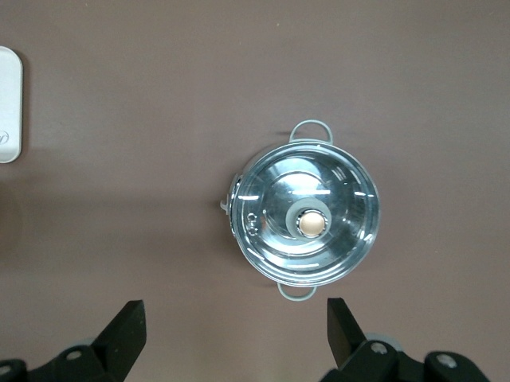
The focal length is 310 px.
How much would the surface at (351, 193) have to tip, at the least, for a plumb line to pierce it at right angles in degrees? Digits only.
63

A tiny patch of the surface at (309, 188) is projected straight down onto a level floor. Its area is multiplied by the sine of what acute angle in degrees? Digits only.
85

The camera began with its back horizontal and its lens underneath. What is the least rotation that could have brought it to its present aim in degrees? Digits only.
7

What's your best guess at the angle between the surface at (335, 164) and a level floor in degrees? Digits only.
71

